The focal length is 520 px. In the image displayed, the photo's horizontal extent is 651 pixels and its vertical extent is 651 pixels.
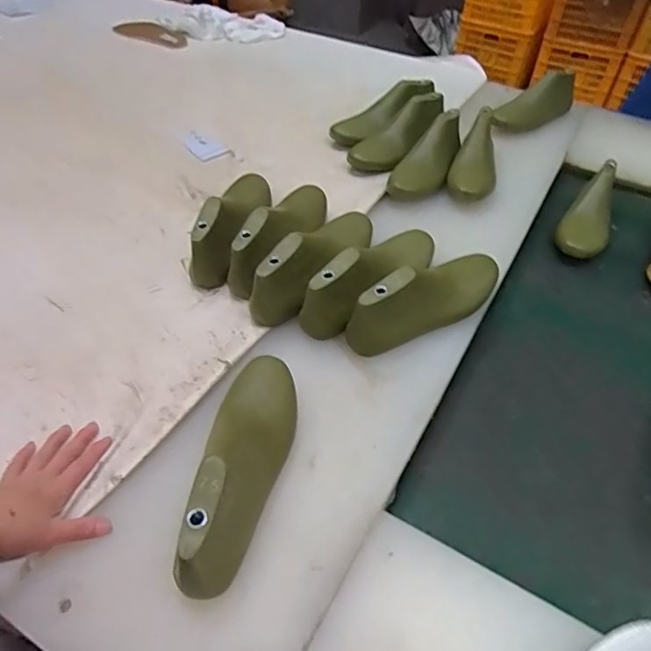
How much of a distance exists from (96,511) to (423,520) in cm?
32.5

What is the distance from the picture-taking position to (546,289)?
788 mm

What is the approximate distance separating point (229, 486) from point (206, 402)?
155 mm

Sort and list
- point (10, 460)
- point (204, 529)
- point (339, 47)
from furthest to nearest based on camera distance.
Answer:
point (339, 47) > point (10, 460) > point (204, 529)

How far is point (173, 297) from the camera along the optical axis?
69.5cm

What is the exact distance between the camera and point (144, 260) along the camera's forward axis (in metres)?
0.733

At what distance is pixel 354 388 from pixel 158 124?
1.045 meters

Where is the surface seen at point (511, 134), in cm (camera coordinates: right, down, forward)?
(37.1, -38.2, 103.1)

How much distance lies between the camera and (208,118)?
132.6cm

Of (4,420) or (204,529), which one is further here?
(4,420)

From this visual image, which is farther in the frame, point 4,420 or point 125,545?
point 4,420

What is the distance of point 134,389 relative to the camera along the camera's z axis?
0.592 metres

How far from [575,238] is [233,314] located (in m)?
0.569

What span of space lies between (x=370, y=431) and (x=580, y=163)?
0.767 meters

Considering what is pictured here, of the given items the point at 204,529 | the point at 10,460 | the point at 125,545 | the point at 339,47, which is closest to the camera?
the point at 204,529

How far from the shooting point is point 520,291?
77.5 cm

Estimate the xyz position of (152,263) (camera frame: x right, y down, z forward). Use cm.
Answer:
(-24.7, -8.8, 73.3)

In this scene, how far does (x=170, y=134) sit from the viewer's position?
1347mm

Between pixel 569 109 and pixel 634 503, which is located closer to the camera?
pixel 634 503

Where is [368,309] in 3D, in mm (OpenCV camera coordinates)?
(51, -19, 600)

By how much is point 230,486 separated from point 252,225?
359 millimetres

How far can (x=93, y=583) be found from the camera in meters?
0.446

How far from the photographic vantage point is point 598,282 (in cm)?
82.2
